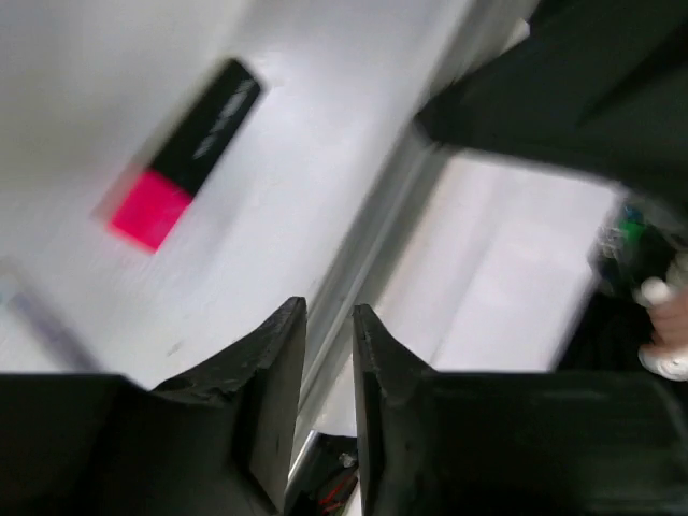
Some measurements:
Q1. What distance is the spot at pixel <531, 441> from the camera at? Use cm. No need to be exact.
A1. ~3cm.

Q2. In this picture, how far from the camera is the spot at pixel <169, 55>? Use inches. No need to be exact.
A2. ~8in.

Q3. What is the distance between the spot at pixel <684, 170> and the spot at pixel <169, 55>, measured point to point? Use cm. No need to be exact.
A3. ~20cm.

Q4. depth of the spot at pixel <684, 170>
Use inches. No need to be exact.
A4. ~4in.

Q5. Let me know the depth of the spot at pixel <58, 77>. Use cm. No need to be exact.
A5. ~17cm.

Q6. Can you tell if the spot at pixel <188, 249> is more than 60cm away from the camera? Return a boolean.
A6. False

